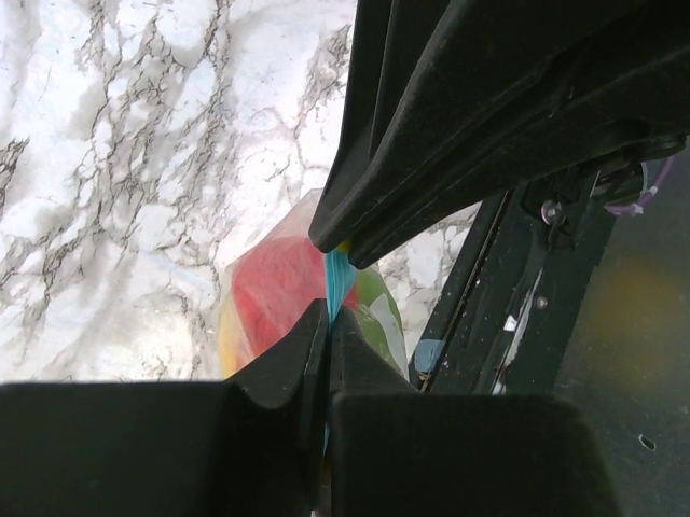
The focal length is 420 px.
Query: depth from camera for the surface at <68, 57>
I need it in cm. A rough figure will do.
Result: approx. 35 cm
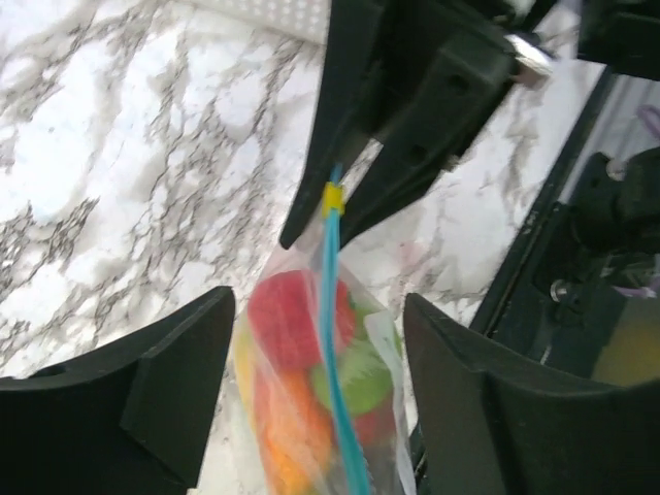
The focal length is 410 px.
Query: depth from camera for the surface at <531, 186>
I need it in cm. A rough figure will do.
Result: approx. 47 cm
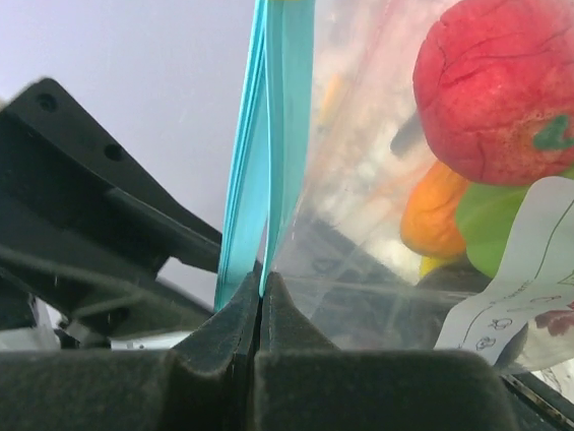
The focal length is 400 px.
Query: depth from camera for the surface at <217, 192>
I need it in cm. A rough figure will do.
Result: approx. 75 cm
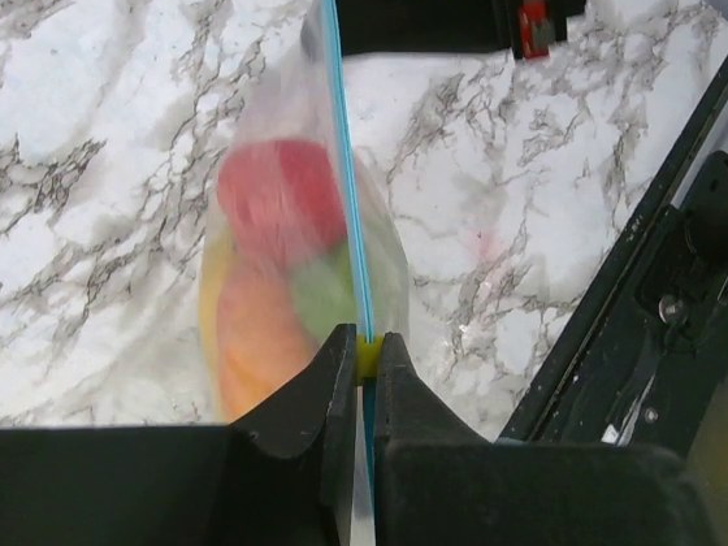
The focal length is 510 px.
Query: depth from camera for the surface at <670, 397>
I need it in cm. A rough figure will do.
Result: approx. 43 cm
